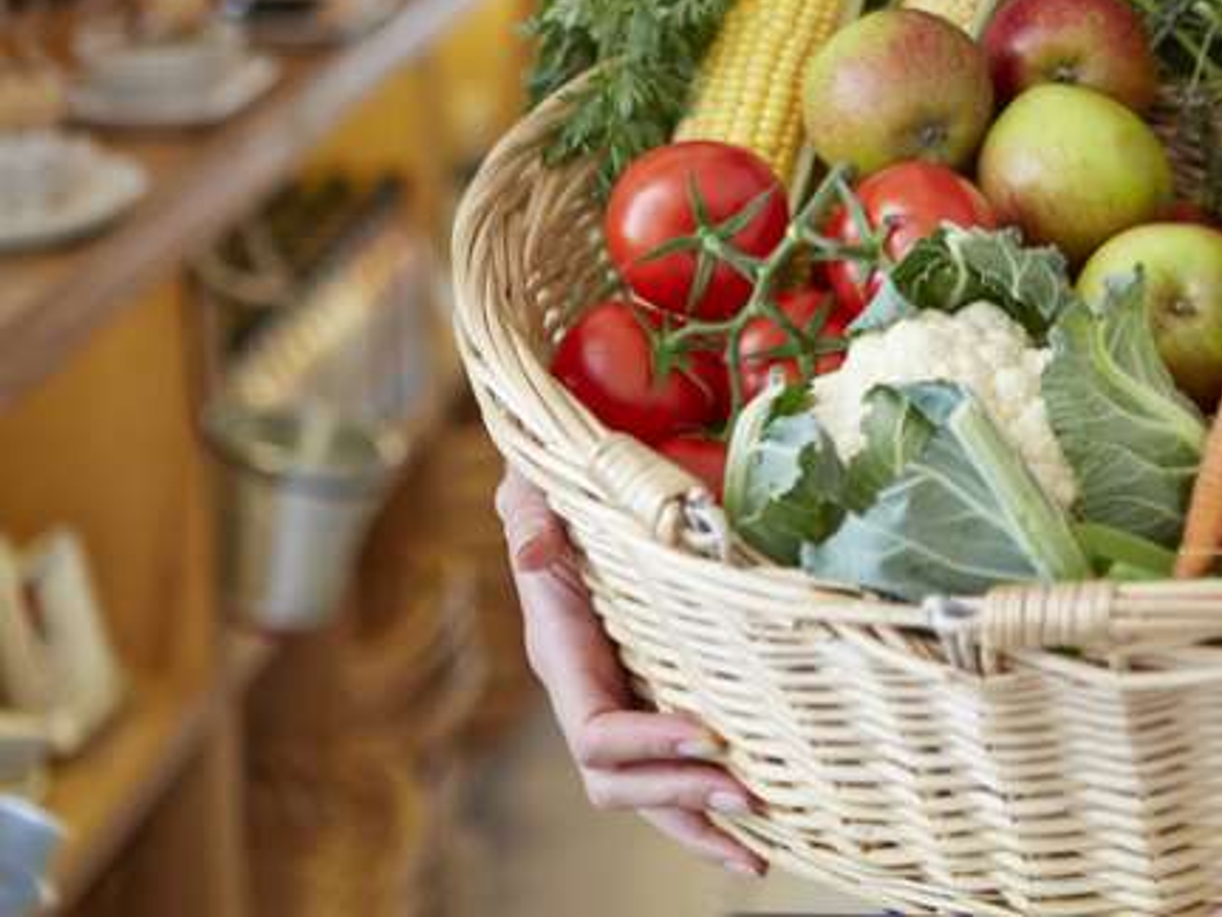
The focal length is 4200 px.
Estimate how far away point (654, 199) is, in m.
1.70
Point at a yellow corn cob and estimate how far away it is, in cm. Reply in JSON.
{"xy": [776, 38], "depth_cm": 182.1}
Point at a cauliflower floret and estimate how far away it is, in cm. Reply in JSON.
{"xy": [960, 363], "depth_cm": 156.1}
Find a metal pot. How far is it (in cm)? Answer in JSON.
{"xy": [298, 508], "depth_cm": 296.0}
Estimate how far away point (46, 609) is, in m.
2.78
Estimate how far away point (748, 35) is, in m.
1.82
